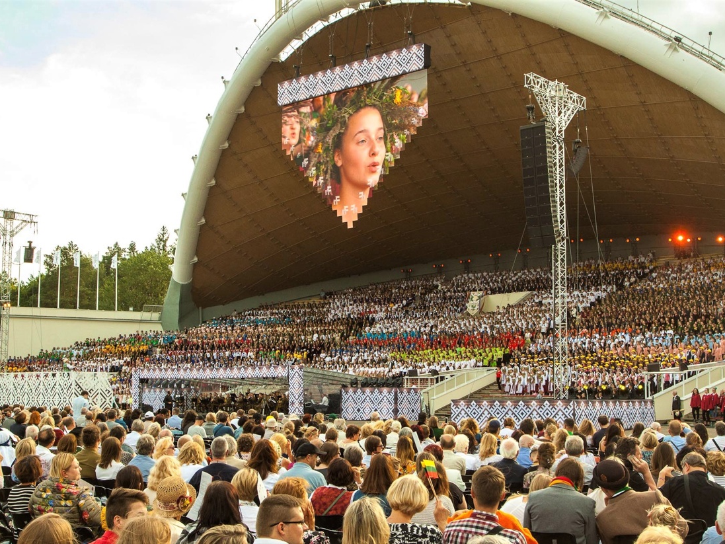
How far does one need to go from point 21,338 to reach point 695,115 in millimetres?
43661

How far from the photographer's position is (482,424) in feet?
65.9

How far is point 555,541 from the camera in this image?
545cm

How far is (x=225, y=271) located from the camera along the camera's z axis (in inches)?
1942

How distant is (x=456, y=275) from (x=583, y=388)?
27.7 m

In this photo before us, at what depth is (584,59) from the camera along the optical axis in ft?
103

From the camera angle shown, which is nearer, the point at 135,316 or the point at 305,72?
the point at 305,72

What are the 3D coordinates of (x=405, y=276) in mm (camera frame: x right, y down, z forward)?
(3055, 330, 56799)

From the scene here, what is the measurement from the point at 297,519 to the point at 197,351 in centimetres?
3797

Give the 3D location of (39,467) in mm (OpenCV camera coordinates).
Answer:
(-2707, 1639, 6669)

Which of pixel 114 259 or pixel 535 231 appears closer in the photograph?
pixel 535 231

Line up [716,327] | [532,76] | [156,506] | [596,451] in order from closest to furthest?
[156,506] → [596,451] → [532,76] → [716,327]

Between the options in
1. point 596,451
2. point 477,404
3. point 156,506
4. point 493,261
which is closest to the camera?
point 156,506

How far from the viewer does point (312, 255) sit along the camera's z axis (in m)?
50.7

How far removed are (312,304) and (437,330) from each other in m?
14.2

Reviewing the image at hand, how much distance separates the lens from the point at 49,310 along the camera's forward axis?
5498 centimetres

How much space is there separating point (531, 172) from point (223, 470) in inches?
707

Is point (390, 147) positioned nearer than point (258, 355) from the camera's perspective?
Yes

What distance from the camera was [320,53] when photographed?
3640 cm

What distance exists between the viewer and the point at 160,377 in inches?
1358

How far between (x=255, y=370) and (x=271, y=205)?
1325 cm

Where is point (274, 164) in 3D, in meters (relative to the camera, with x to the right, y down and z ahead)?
(-4.54, -5.52, 41.13)

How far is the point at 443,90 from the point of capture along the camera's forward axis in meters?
36.0
